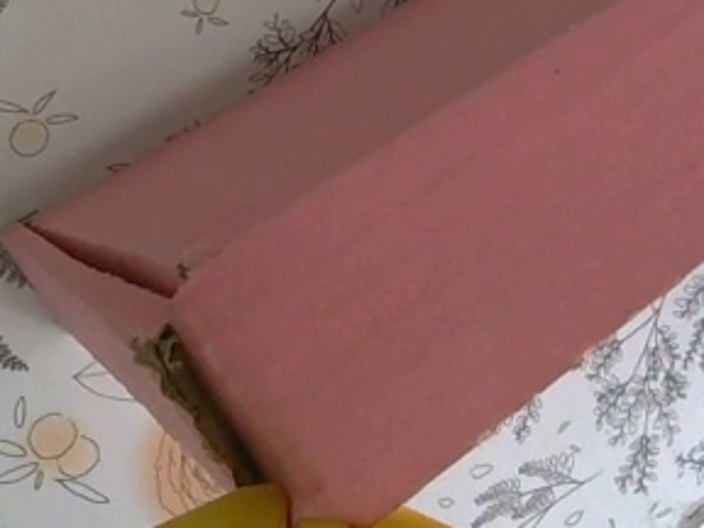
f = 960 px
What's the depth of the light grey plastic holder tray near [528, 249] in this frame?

Can't see any light grey plastic holder tray.

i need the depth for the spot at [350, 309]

Approx. 8.9 cm.

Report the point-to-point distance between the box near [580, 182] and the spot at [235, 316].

Approx. 3.9 cm.

